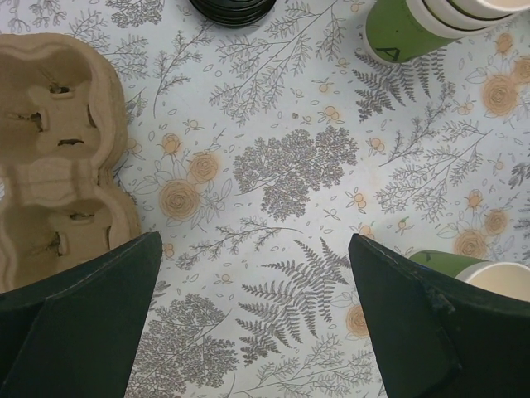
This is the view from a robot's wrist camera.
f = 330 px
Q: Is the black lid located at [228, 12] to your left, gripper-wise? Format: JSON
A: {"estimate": true}
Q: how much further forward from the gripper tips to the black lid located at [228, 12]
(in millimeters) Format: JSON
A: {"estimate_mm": 231}
